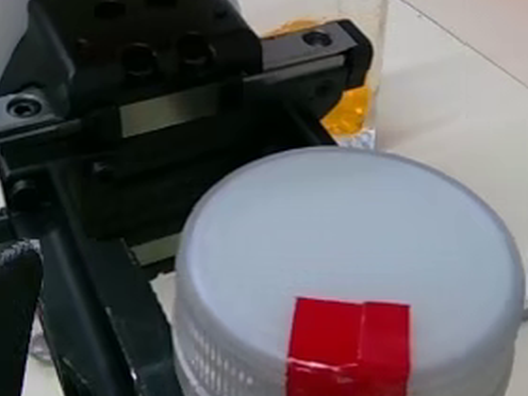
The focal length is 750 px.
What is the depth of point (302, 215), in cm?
8.7
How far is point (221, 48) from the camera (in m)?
0.13
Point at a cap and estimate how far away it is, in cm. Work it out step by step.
Pixel: (347, 302)
Edge pixels: (178, 293), (511, 349)
Apparent span = sqrt((511 - 178)**2 + (349 - 293)**2) = 338 px
Physical span ~ 3.5 cm
Distance from the camera = focal length * physical span / apparent span = 750 * 3.5 / 338 = 7.8 cm
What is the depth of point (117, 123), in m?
0.13
